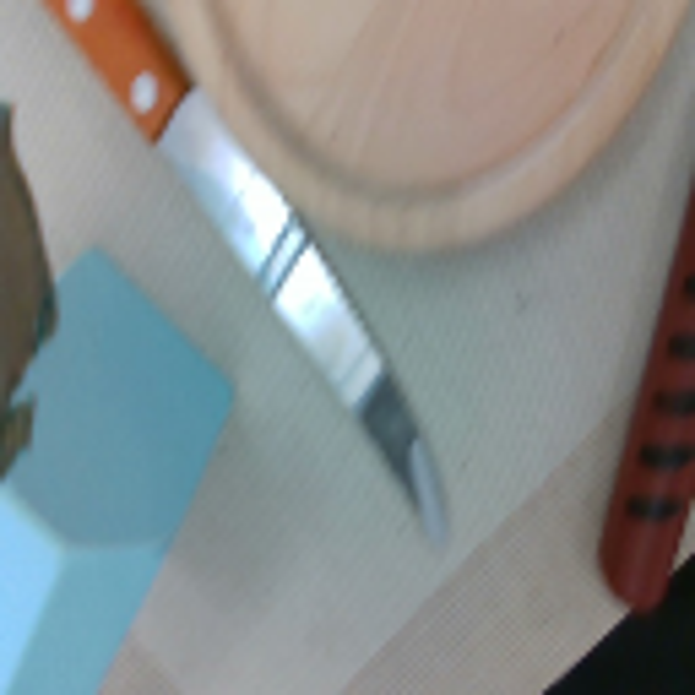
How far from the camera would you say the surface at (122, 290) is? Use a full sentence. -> The depth of the surface at (122, 290) is 0.173 meters.
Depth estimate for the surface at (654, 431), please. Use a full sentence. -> The z-distance from the camera to the surface at (654, 431) is 0.165 meters.
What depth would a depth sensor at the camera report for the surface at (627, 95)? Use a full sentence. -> The distance between the lens and the surface at (627, 95) is 0.153 meters.
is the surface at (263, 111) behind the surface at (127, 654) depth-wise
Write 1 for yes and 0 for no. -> 0
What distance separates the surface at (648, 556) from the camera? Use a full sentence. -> From where the picture was taken, the surface at (648, 556) is about 0.169 meters away.
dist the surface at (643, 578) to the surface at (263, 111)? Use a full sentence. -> Measured point to point, the surface at (643, 578) and the surface at (263, 111) are 0.130 meters apart.
